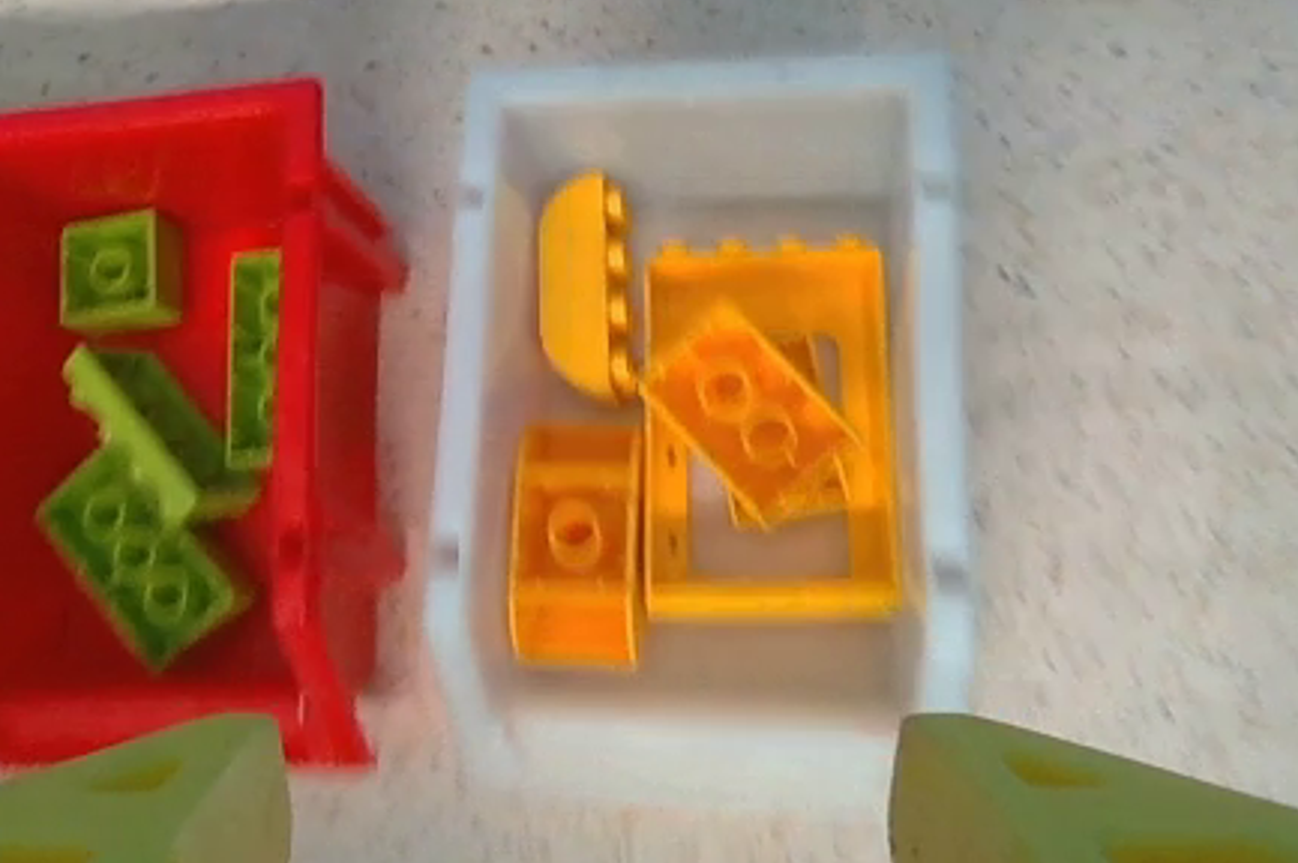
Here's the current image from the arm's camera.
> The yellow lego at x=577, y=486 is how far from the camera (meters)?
0.31 m
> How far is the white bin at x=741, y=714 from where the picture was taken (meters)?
0.29 m
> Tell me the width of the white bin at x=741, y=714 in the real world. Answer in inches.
5 in
